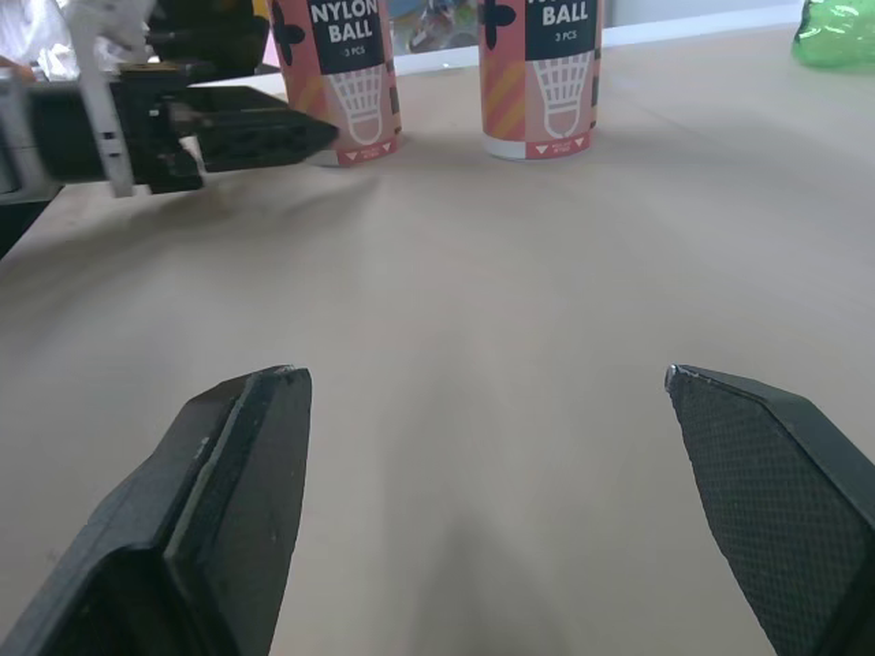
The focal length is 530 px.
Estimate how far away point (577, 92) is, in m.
0.29
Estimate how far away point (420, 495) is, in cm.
13.2
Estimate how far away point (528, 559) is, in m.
0.12
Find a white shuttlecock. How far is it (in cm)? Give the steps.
Pixel: (561, 75)
Opposite edges: (562, 57), (574, 129)
Span in pixels = √((574 - 562)² + (129 - 57)²) = 73 px
Real span ≈ 3.8 cm
Depth = focal length · real span / span in pixels = 530 · 3.8 / 73 = 27.6 cm
